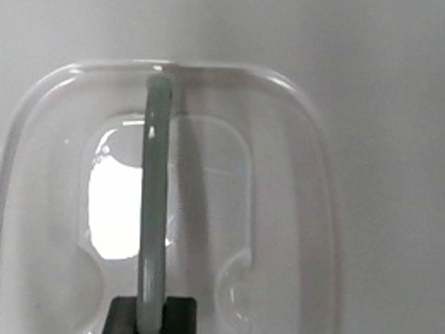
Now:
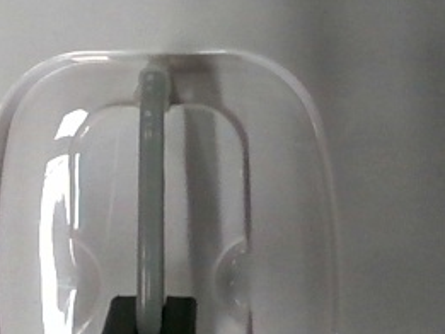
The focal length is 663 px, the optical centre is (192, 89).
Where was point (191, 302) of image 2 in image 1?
on the gripper
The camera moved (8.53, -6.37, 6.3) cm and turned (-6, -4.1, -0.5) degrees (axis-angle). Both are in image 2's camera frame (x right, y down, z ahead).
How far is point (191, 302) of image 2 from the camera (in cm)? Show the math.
In image 1: it moves with the camera, so can't triangulate
Estimated depth ≈ 15.7 cm
